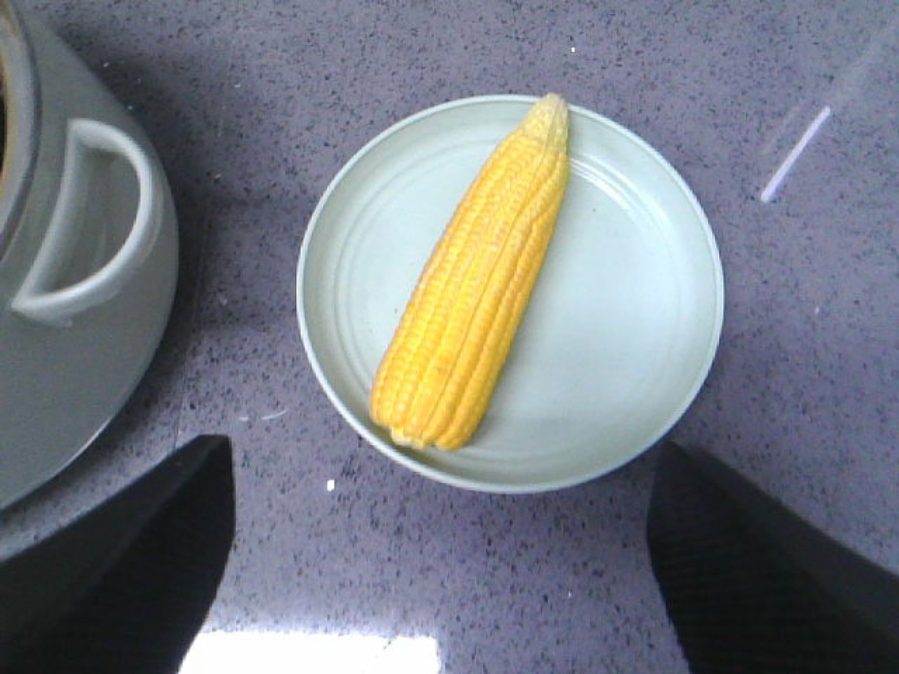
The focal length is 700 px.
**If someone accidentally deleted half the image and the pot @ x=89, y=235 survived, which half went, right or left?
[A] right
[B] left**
A

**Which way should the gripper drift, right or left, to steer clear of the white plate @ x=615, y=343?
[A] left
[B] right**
A

